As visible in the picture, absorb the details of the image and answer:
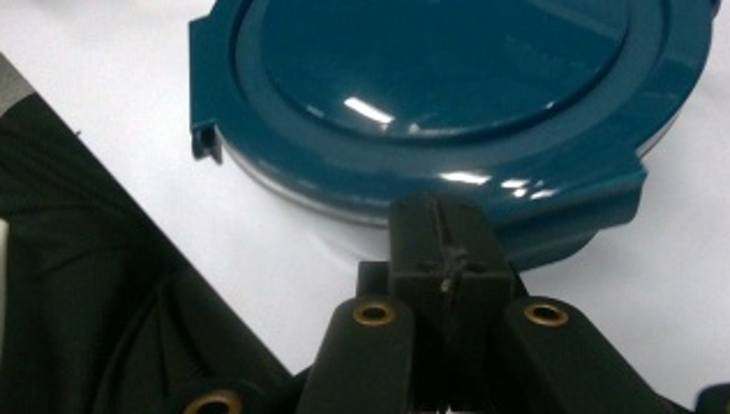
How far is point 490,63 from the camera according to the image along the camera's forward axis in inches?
5.04

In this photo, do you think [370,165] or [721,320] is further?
[721,320]

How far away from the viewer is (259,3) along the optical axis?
15.7 cm

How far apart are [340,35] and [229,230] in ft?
0.327

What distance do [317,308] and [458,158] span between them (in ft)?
0.315

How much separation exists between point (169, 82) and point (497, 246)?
0.225 meters

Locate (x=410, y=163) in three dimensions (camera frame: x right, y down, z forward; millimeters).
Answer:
(9, -9, 99)

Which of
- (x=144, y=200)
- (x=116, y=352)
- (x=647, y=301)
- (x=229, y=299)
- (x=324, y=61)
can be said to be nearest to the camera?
(x=324, y=61)

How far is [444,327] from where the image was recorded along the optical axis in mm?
77

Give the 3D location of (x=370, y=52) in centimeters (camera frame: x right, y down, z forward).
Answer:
(0.2, -3.9, 12.6)

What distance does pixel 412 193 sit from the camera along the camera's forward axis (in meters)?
0.097

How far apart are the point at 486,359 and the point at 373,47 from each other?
81 millimetres

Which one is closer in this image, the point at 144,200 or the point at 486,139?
the point at 486,139

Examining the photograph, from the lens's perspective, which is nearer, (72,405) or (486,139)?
(486,139)

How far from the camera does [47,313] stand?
243mm

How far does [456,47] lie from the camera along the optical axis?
12.7 centimetres

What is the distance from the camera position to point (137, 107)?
0.250 meters

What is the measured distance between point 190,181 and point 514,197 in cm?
16.1

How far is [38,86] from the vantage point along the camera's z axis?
273mm

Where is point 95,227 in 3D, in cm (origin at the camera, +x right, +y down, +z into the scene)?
(-14.6, 1.1, 27.6)

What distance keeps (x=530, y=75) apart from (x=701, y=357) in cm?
10.1

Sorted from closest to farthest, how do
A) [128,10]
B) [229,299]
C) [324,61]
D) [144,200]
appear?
[324,61]
[229,299]
[144,200]
[128,10]

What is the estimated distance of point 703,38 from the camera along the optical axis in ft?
0.402
